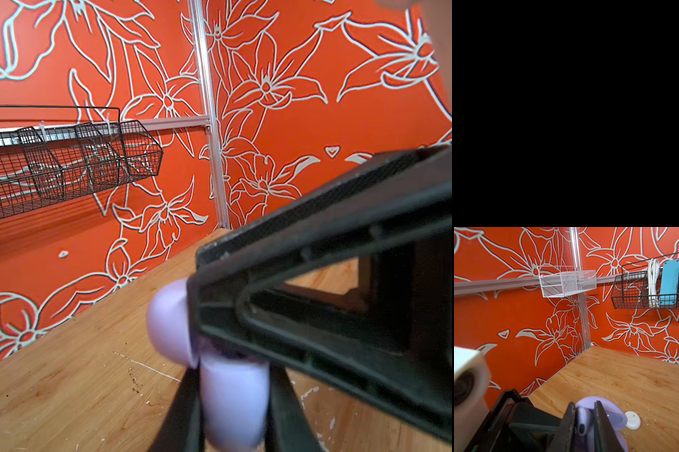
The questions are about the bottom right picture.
**Question:** If I'm looking through this camera, how far away is the point at x=588, y=286? No need to be exact. Tell me briefly.
**Answer:** Depth: 0.61 meters.

**Question:** Can you tell me whether the point at x=470, y=277 or the lavender earbud @ x=583, y=418 is closer to the camera? Answer in a sentence.
**Answer:** The nearer one is the lavender earbud @ x=583, y=418.

**Question:** How far back from the open case @ x=613, y=415 is the round white case @ x=633, y=420 along the optical axis? No need to be exact. Answer in a sentence.
**Answer:** It's 0.25 meters deeper.

**Question:** Range to the point at x=529, y=326? No need to be exact. Answer in a sentence.
**Answer:** The depth is 0.60 meters.

**Question:** Between the point at x=588, y=286 and the round white case @ x=633, y=420, how far is it? No need to be exact. Tell me briefly.
**Answer:** Somewhere around 0.54 meters.

